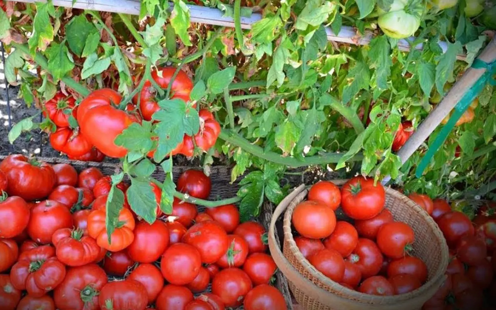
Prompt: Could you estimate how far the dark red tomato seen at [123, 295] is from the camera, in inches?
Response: approx. 46.8 inches

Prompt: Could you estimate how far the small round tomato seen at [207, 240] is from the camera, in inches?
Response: approx. 51.2 inches

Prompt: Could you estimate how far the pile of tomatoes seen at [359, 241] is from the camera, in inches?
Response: approx. 54.5 inches

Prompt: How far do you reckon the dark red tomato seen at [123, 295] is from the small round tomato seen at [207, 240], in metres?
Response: approx. 0.187 metres

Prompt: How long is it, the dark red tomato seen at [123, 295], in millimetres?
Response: approx. 80 millimetres

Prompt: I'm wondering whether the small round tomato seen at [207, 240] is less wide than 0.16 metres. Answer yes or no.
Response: yes

